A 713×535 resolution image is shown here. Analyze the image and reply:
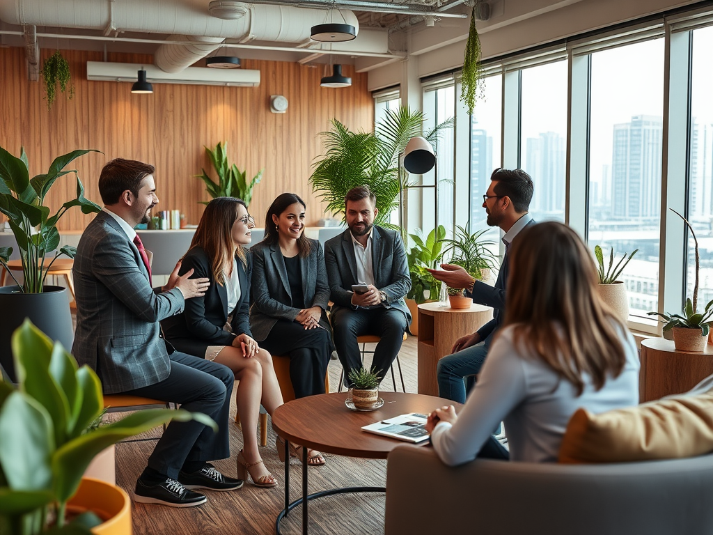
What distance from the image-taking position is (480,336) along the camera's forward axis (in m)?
3.67

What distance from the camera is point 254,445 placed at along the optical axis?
3232mm

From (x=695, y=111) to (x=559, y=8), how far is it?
154cm

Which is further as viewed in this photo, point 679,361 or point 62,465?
point 679,361

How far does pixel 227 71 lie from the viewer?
8.90 meters

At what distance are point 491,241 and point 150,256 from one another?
3.31 m

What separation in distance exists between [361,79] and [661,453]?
873 cm

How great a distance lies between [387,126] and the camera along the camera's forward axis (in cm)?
851

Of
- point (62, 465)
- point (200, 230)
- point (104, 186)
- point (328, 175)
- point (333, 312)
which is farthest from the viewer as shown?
point (328, 175)

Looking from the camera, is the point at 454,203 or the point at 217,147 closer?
the point at 454,203

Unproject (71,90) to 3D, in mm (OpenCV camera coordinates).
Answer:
(-3412, -2112, 8633)

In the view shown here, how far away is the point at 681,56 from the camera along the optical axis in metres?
4.85

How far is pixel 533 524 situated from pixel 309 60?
8.32m

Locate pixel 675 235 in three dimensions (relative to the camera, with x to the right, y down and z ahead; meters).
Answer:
(2.17, -0.22, 4.91)

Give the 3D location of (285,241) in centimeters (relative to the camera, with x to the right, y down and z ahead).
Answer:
(-40, -15, 404)

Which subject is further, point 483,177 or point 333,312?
point 483,177

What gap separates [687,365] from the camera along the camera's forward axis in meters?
3.64

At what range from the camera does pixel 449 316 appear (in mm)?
4383

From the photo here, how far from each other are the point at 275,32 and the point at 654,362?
175 inches

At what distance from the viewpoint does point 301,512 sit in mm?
2975

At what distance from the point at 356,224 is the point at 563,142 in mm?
2717

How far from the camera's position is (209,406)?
307 centimetres

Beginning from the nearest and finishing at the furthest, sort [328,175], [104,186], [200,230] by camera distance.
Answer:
[104,186] < [200,230] < [328,175]
